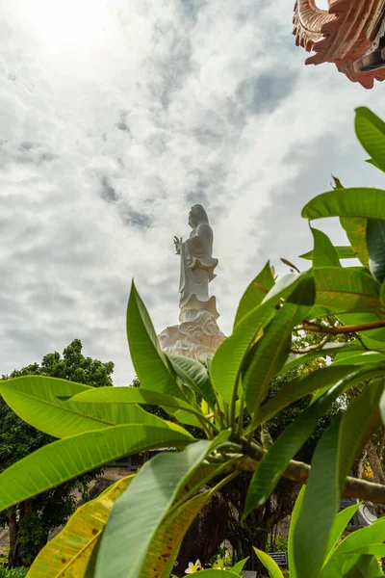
Camera distance of the yellowing leaf at (77, 538)?
911 millimeters
